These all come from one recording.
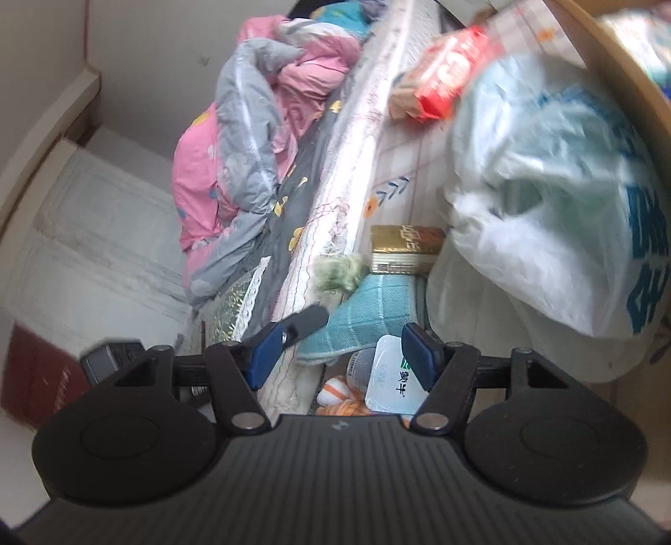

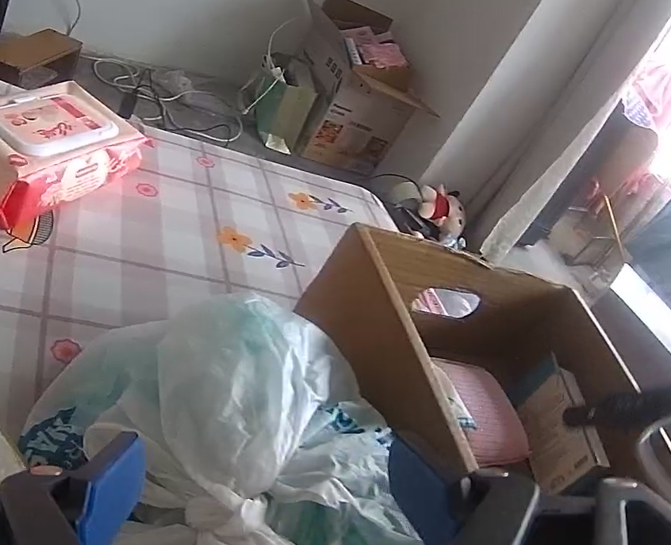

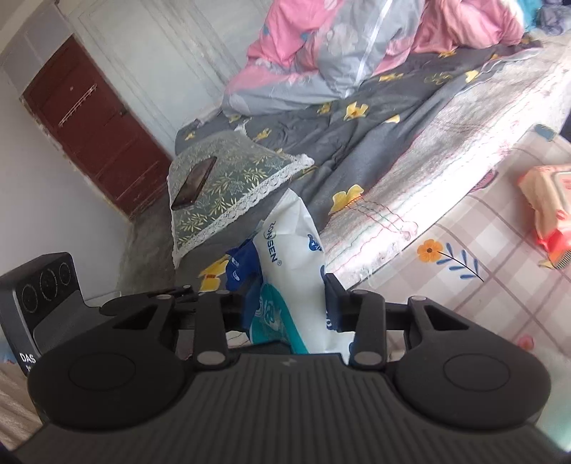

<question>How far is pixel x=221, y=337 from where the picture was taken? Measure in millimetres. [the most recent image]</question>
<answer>Roughly 64 mm.</answer>
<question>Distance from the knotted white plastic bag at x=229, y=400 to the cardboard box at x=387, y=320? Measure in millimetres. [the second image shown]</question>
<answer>Roughly 138 mm.</answer>
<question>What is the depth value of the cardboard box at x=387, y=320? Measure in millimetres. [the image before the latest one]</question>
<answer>Roughly 369 mm.</answer>
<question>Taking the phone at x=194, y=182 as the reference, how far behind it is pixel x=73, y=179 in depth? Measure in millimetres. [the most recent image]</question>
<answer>Roughly 1325 mm.</answer>
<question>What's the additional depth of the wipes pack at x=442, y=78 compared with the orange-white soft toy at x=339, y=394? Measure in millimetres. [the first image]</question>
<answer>Roughly 101 mm.</answer>
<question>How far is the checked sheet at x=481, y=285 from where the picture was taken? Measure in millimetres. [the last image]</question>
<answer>Roughly 256 mm.</answer>
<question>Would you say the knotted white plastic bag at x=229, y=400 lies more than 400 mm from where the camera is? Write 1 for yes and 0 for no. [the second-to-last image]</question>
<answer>0</answer>
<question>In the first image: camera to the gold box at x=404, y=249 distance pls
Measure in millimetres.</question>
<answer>Roughly 263 mm.</answer>
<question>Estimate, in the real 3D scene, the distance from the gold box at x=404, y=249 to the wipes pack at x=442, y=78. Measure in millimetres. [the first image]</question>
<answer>Roughly 289 mm.</answer>
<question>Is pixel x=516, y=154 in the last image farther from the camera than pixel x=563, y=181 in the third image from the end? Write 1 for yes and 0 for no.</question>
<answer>1</answer>
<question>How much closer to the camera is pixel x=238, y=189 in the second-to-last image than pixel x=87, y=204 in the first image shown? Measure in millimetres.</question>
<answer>1515 mm.</answer>
